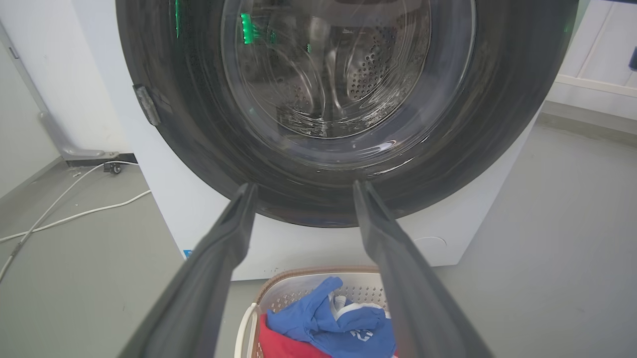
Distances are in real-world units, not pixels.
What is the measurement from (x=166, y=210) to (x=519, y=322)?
0.730 m

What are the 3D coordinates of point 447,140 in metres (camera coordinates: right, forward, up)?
(0.184, 0.338, 0.044)

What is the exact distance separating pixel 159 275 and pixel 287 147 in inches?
19.61

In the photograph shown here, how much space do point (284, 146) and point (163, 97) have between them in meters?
0.165

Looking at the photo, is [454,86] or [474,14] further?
[454,86]

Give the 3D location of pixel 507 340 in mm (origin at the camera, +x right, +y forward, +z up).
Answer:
(380, 459, -336)

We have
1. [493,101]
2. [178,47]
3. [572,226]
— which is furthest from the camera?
[572,226]

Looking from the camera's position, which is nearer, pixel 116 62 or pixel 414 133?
pixel 116 62

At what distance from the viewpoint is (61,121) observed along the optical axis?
0.877 meters

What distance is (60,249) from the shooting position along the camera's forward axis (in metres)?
0.657

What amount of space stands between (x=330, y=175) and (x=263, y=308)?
0.778ft

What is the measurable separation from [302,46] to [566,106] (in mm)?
1796

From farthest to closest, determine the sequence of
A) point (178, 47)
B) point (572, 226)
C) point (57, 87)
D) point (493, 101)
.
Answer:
1. point (57, 87)
2. point (572, 226)
3. point (493, 101)
4. point (178, 47)

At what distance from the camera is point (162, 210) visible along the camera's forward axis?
409 mm

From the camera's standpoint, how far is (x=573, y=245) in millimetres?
639

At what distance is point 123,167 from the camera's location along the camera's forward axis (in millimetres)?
996

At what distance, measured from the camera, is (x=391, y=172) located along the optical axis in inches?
14.31

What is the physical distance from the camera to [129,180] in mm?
922

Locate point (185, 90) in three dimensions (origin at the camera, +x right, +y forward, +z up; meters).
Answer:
(-0.153, 0.281, 0.095)

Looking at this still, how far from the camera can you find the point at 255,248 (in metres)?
0.476

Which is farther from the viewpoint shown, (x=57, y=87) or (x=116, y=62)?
(x=57, y=87)

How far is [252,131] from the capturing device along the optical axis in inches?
13.52

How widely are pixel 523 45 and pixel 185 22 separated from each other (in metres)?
0.370
